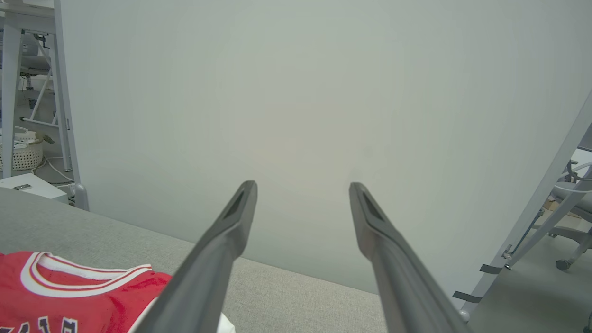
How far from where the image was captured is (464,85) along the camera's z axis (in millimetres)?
420

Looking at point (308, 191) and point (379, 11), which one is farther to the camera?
point (308, 191)

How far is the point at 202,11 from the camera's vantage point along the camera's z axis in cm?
48.2

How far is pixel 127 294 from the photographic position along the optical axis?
0.965 feet

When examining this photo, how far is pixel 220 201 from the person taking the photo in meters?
0.622

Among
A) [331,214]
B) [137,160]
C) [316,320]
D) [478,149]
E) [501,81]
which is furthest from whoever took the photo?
[137,160]

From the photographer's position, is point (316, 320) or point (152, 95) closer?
point (316, 320)

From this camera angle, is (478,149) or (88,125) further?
(88,125)

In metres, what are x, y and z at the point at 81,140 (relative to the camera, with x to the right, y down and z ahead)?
(-0.652, -0.079, 0.680)

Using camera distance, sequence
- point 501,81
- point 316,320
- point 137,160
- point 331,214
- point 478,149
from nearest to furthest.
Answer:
point 316,320, point 501,81, point 478,149, point 331,214, point 137,160

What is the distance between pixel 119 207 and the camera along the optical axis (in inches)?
28.47

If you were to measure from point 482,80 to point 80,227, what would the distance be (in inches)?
30.85

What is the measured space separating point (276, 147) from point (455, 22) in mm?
411

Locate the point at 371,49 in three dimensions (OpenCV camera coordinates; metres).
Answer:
(0.141, -0.221, 0.435)

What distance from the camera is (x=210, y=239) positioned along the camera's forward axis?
0.076 metres

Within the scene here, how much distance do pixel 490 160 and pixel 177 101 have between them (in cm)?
69.9

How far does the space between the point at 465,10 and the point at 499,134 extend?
0.766 feet

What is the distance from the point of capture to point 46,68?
1859 mm

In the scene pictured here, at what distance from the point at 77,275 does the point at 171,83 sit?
16.88 inches

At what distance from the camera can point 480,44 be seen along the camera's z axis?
39.4 centimetres

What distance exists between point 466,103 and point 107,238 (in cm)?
69.8

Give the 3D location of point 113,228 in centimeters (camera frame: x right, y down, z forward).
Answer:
(-35.6, 12.1, 44.3)

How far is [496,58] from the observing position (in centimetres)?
39.6
